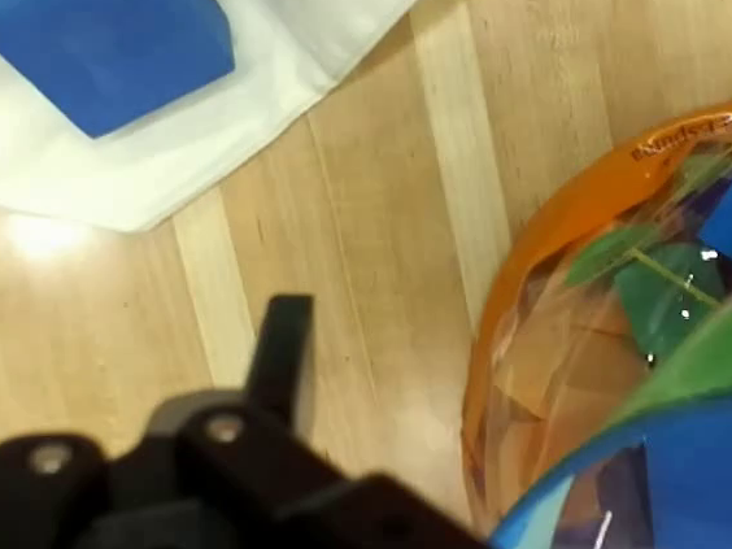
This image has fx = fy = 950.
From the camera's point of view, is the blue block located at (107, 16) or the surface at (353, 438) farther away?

the surface at (353, 438)

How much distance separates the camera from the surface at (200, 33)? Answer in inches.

around 15.8 in

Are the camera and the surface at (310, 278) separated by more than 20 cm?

yes

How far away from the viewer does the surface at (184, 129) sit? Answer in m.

around 0.449 m

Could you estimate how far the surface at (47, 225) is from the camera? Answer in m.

around 0.477 m

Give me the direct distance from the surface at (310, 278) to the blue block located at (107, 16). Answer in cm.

around 15.5 cm

